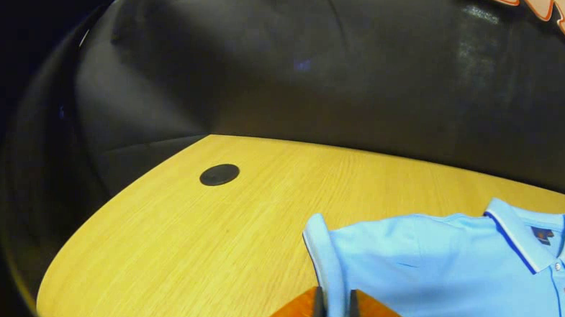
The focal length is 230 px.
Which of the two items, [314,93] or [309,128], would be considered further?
[309,128]

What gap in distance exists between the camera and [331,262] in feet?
0.452

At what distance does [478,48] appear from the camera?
171mm

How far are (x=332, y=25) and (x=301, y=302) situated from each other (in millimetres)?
311

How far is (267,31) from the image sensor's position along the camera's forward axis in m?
0.266

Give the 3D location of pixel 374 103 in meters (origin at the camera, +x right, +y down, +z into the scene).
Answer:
(0.110, -0.082, 0.265)

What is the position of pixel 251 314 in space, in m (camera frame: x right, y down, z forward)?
(-0.026, 0.106, 0.112)

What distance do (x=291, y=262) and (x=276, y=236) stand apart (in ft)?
0.100

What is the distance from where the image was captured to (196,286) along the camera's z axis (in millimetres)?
134

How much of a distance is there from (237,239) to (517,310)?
23.9 centimetres

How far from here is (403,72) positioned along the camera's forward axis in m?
0.231

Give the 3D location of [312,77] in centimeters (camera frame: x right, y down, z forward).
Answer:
(3.2, -11.9, 28.0)

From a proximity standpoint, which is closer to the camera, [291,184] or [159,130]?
[291,184]

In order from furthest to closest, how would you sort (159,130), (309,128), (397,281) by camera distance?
(159,130), (309,128), (397,281)

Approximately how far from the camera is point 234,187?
0.248 meters

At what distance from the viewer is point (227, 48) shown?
0.974 feet

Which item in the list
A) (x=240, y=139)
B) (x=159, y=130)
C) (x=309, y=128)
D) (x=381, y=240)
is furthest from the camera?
(x=159, y=130)

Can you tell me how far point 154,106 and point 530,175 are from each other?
2.181 feet

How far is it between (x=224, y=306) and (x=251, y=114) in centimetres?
28.7

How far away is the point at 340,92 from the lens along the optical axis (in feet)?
0.904

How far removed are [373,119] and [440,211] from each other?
156 mm

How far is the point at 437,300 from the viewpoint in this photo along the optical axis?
0.321 ft

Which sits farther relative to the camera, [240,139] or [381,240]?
[240,139]
